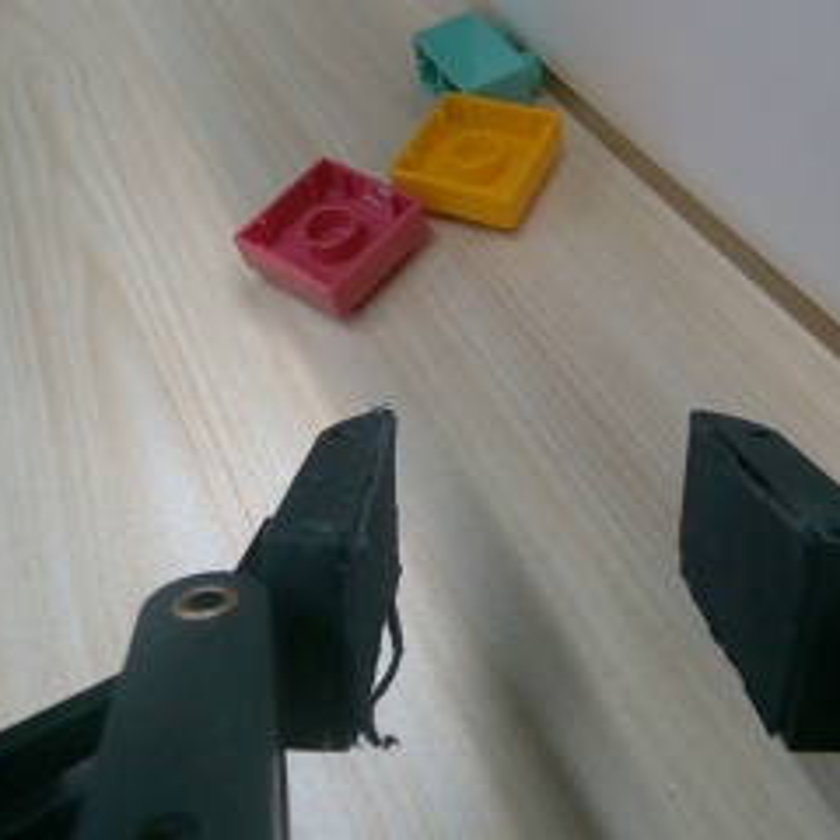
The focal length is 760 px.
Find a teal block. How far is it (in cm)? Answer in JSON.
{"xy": [467, 61], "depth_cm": 19.7}
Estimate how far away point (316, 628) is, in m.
0.071
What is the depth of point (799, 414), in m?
0.148
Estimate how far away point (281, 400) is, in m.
0.164
